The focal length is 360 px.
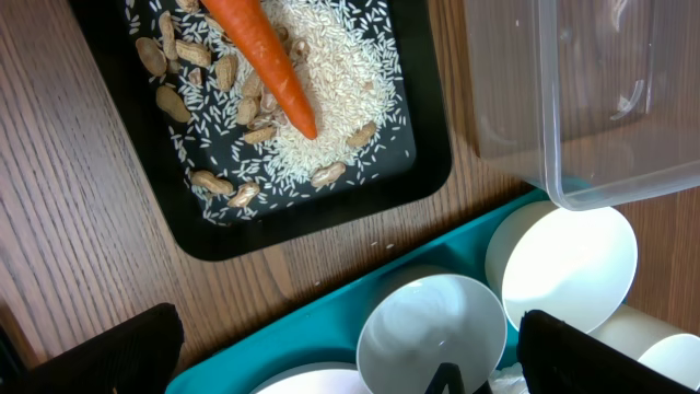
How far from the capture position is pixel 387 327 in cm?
30.5

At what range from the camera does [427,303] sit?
0.307 metres

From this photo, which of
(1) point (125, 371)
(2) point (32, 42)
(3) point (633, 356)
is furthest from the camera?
(3) point (633, 356)

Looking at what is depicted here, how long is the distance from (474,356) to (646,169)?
18.8 centimetres

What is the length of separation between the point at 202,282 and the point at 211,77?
151 millimetres

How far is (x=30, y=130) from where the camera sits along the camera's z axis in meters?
0.223

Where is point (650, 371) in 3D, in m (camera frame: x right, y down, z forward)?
(0.053, 0.031, 0.063)

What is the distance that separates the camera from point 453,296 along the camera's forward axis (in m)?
0.306

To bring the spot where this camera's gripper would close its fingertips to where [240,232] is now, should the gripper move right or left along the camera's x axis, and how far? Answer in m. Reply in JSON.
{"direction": "left", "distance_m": 0.078}

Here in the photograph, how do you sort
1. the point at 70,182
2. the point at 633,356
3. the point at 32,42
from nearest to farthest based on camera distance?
the point at 32,42 < the point at 70,182 < the point at 633,356

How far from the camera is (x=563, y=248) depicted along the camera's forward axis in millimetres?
317

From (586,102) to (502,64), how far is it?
127mm

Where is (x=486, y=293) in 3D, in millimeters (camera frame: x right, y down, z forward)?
(104, 74, 273)

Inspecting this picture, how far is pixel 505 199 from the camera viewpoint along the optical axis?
0.991ft

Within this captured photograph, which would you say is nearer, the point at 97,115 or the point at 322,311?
the point at 97,115

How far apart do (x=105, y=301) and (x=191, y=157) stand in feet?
0.422

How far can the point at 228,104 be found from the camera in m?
0.237

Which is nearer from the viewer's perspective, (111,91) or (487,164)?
(111,91)

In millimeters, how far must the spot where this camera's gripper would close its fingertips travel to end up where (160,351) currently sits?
47

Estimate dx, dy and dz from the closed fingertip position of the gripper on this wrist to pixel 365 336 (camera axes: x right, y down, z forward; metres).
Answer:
(0.012, 0.076, 0.184)

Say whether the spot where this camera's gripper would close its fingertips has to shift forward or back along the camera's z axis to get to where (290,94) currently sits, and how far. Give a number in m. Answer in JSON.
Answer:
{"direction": "forward", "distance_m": 0.120}

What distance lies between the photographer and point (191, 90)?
0.231m

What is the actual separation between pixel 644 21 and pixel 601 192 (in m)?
0.184

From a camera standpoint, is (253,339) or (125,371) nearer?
(125,371)

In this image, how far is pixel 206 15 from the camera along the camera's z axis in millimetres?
218

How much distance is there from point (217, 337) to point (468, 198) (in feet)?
0.769

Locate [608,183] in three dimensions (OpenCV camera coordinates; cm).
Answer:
(15.4, -0.9, 21.1)
